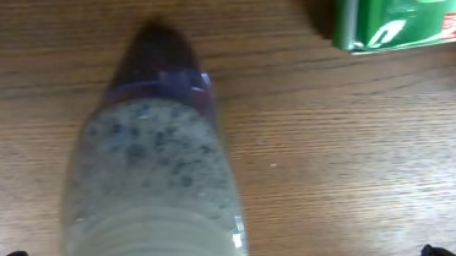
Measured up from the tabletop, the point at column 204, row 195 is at 108 millimeters.
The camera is 186 millimeters above the tabletop.
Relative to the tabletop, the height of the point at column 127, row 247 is 120 millimeters.
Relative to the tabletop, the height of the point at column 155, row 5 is 0 millimeters.
